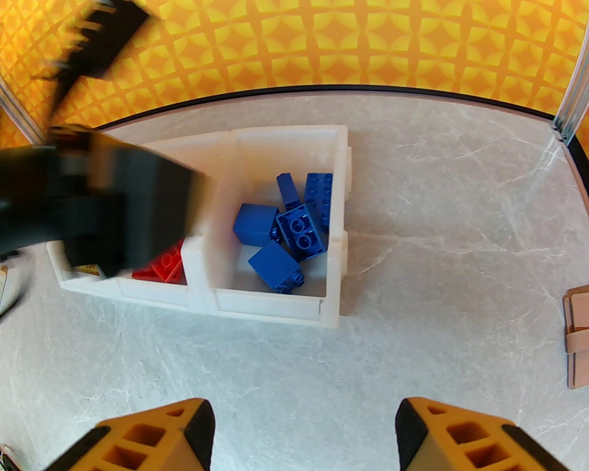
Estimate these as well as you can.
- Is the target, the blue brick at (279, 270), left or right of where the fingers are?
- left
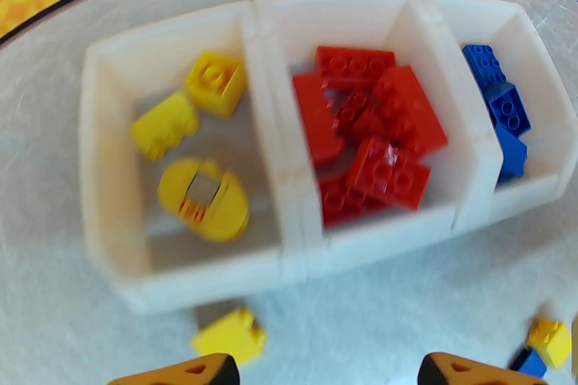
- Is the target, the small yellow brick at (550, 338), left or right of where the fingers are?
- right
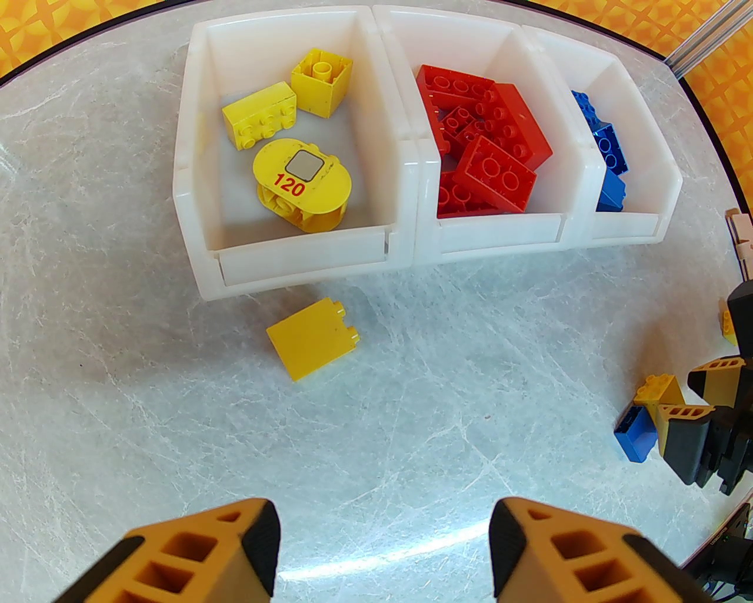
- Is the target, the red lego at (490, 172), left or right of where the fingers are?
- right
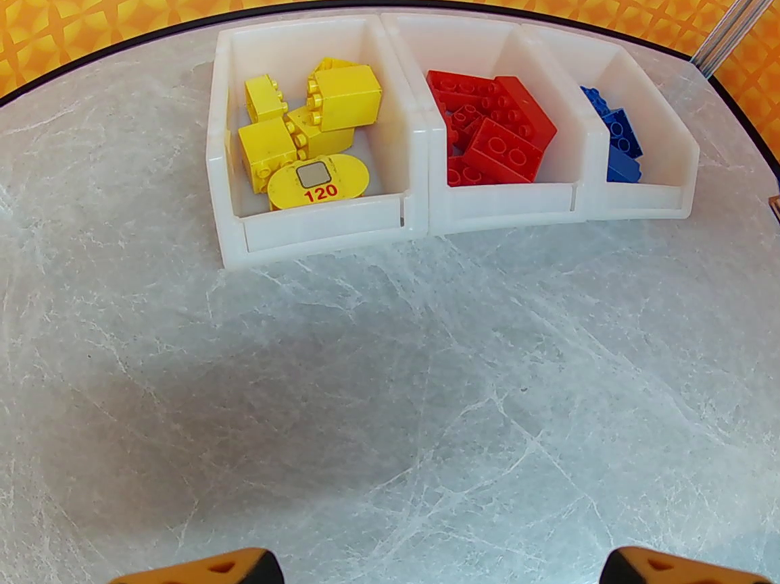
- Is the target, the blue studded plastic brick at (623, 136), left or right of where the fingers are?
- right
